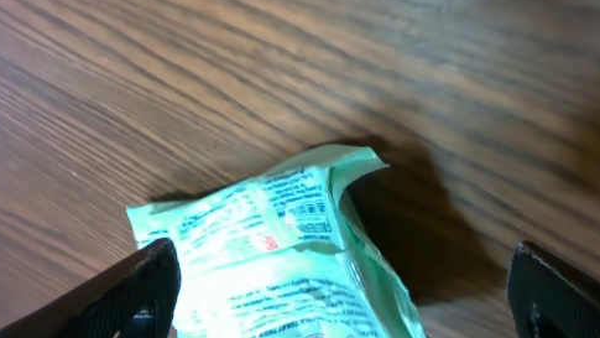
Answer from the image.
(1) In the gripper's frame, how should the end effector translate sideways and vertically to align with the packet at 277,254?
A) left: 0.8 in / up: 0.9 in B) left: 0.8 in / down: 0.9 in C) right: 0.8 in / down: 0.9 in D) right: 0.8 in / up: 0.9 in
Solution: B) left: 0.8 in / down: 0.9 in
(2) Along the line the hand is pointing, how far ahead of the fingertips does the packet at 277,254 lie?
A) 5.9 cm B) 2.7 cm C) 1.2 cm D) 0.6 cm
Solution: B) 2.7 cm
